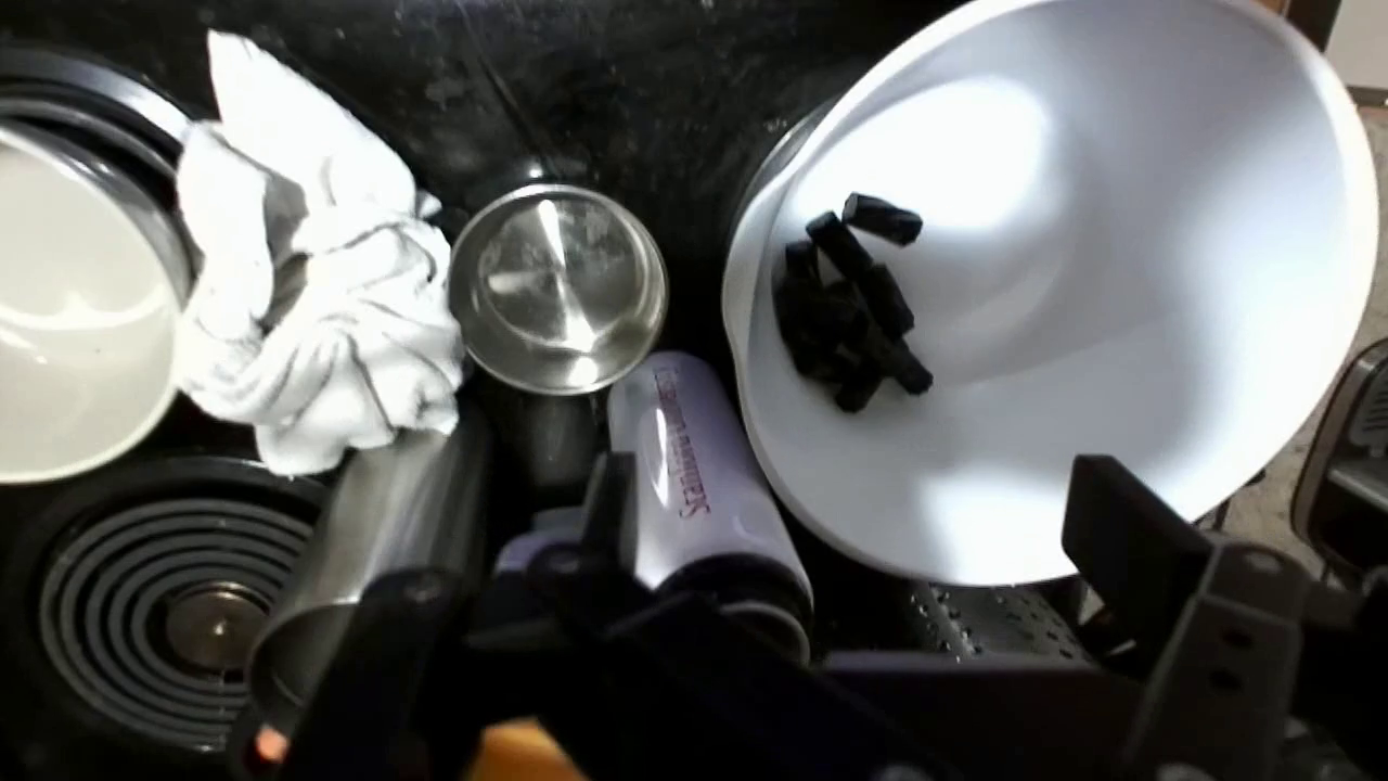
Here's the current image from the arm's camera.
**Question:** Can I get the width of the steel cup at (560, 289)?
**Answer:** 10.7 centimetres.

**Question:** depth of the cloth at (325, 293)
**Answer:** 34.2 centimetres.

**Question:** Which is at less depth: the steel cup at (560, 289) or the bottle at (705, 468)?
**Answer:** The bottle.

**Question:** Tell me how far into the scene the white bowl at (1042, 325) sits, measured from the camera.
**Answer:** 45.4 centimetres.

